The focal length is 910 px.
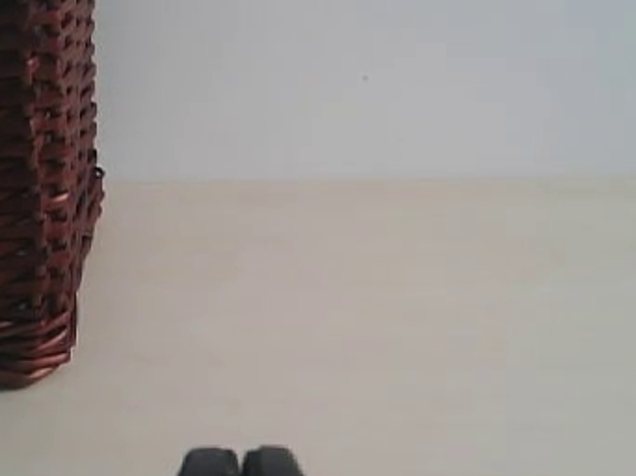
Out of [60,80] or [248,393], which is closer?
[60,80]

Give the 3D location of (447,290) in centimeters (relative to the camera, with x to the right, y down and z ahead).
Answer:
(7.7, 3.2, 56.0)

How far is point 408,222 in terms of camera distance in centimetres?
64.2

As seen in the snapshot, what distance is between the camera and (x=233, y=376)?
0.47 meters

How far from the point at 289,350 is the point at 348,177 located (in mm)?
240

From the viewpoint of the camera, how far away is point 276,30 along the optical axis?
2.115 feet

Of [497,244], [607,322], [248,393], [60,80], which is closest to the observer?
[60,80]

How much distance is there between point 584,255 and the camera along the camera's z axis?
0.61m

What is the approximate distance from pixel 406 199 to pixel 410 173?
4.4 cm

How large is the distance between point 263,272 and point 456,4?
0.778 feet

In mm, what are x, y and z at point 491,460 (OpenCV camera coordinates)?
(79, 101, 426)

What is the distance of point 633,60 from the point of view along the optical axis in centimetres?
68.3

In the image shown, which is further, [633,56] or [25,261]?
[633,56]

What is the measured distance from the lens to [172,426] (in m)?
0.43

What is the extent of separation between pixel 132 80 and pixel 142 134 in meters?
0.04

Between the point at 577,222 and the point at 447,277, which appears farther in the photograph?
the point at 577,222

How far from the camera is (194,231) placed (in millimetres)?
614

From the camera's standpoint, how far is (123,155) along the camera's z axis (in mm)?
680

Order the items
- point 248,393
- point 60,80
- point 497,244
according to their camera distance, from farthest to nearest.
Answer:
1. point 497,244
2. point 248,393
3. point 60,80

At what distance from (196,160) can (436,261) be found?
0.674 feet

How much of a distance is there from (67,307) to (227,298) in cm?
11.1

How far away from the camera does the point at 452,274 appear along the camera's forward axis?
57.8 centimetres

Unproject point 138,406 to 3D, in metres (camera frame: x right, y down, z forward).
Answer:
(-0.088, 0.083, 0.444)
